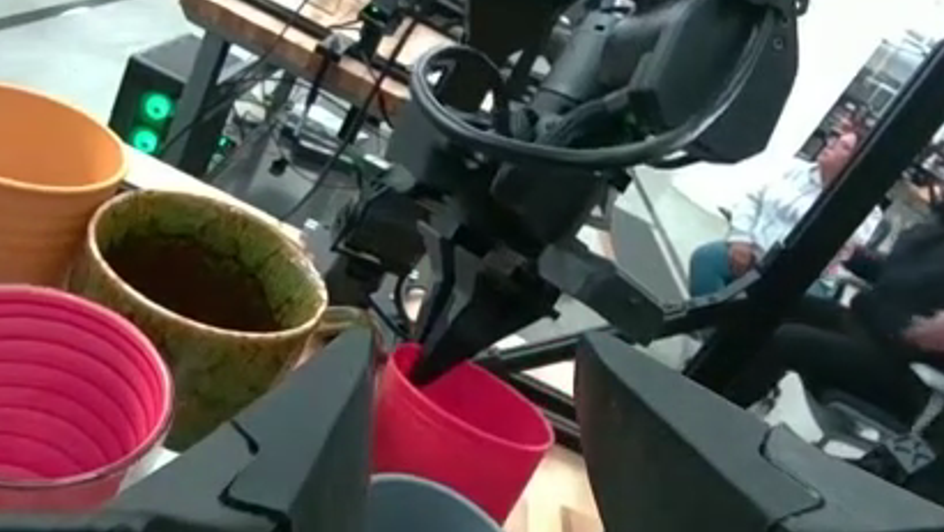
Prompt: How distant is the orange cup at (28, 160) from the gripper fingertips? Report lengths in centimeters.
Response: 29.6

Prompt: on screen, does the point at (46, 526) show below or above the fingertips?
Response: below

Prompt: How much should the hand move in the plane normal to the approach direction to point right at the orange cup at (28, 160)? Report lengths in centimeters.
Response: 18.7 left, 2.5 down

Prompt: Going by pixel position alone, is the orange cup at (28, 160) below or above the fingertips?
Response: above

